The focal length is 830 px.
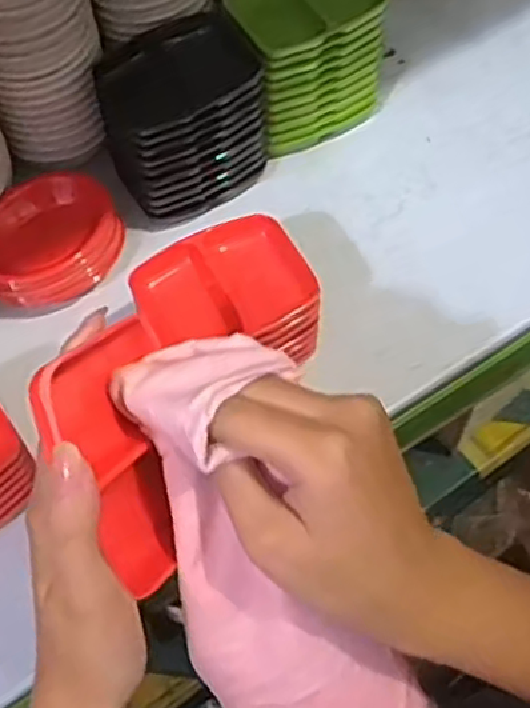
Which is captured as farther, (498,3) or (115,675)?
(498,3)

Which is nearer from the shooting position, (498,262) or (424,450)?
(498,262)

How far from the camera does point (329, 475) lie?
289 millimetres

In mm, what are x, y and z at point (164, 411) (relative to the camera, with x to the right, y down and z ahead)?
(-38, 21, 316)

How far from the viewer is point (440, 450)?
0.65 meters

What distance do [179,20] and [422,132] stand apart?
0.20m

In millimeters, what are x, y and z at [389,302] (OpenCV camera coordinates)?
(84, -36, 569)

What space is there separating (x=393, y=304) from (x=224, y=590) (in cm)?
28.3

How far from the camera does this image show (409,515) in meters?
0.33

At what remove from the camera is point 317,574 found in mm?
302

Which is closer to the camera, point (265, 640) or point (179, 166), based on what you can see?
point (265, 640)

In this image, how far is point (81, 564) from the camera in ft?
0.96

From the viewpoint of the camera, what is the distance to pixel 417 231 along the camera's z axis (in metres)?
0.58

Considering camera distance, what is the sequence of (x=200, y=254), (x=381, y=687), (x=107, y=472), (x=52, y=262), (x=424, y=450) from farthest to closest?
(x=424, y=450) > (x=52, y=262) > (x=200, y=254) > (x=381, y=687) > (x=107, y=472)

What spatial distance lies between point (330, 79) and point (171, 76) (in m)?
0.12

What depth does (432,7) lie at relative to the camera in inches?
26.96

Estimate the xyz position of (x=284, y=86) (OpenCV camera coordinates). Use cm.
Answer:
(1.3, -18.4, 56.3)

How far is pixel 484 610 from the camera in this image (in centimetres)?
34.8

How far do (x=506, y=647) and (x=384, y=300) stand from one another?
26.9 cm

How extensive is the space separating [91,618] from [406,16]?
55.5 centimetres

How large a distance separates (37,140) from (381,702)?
0.41 m

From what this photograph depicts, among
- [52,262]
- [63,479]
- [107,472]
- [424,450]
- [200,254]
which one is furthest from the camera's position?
[424,450]

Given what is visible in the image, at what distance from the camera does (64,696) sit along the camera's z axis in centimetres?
31.2
